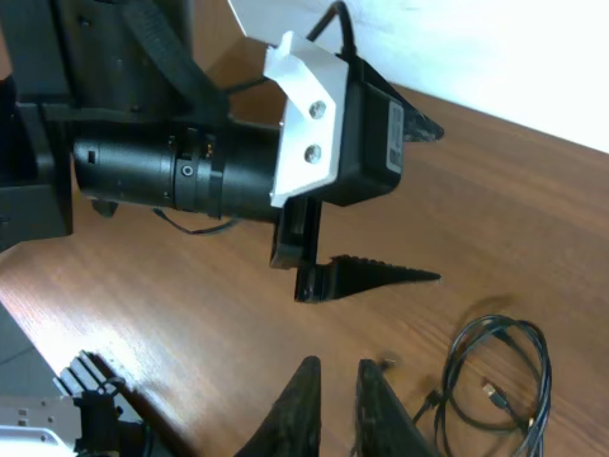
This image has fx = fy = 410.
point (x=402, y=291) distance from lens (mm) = 611
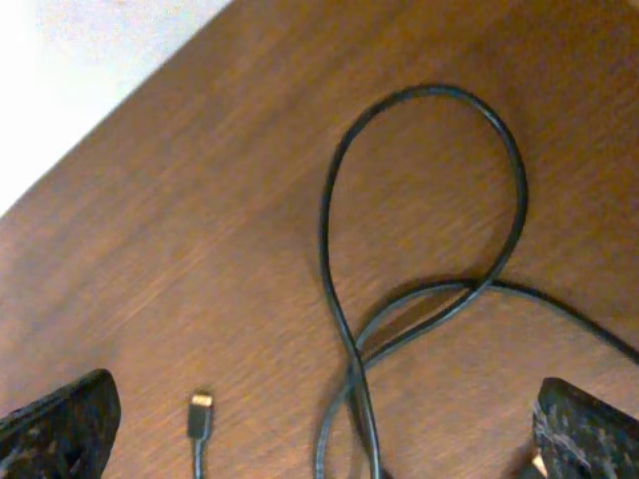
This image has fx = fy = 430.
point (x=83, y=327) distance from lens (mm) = 326
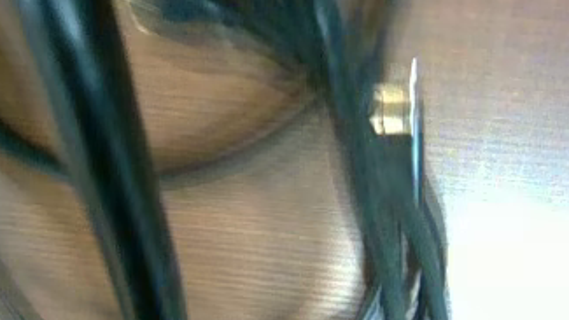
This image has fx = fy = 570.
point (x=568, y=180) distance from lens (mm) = 148
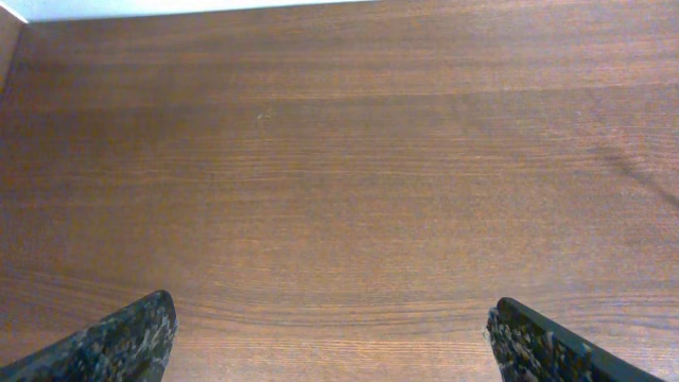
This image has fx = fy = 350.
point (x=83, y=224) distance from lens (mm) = 422
